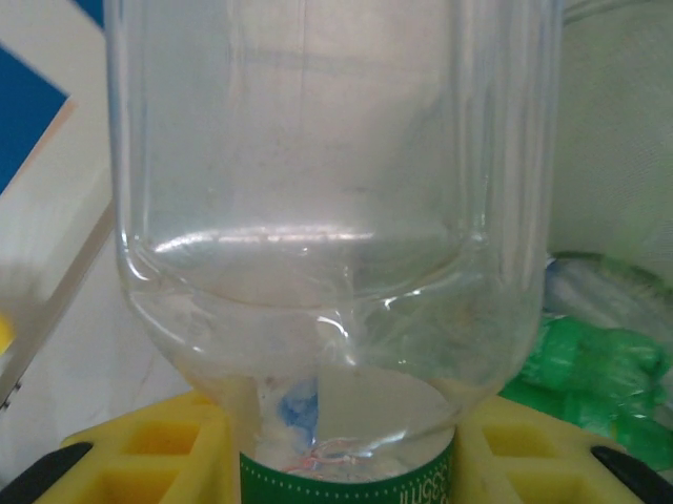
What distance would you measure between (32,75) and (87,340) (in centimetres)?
37.0

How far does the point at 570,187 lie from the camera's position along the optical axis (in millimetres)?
295

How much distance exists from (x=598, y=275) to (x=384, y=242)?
1.016ft

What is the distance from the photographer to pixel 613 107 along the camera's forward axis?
0.736ft

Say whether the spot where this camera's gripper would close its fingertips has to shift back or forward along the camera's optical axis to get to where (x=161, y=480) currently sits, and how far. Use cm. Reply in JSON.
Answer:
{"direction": "back", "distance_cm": 3.5}

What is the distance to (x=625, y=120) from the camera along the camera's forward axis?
23.1 cm

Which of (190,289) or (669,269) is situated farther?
(669,269)

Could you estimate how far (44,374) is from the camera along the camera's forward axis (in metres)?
0.590

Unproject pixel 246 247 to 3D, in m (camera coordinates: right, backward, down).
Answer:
(-0.029, -0.137, -0.002)

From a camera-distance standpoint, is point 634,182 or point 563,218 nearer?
point 634,182

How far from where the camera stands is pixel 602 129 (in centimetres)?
23.9

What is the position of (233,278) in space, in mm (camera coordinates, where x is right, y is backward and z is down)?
(-32, -133, 9)

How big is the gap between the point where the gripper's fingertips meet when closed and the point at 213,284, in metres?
0.057

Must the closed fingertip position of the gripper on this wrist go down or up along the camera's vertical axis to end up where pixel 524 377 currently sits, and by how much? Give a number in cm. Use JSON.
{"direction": "down", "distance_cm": 7.1}

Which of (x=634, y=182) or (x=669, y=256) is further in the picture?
(x=669, y=256)

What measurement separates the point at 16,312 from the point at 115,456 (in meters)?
0.732

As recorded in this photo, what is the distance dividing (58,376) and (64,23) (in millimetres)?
491

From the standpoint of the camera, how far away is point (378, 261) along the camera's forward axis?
6.13 inches

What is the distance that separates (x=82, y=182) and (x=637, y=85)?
2.331ft

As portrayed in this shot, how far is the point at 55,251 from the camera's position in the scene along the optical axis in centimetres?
64.9

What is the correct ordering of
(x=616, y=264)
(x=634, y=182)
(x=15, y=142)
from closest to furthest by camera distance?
(x=634, y=182) < (x=616, y=264) < (x=15, y=142)

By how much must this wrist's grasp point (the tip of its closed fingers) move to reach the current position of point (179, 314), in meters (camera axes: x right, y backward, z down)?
(-0.045, -0.022, -0.016)

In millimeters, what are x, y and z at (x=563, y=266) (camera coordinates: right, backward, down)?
(214, -384, 13)

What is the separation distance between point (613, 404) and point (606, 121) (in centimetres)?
20.3

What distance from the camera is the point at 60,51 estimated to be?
567 mm

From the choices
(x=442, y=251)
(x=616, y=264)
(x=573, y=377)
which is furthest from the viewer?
(x=616, y=264)

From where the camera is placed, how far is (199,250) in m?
0.129
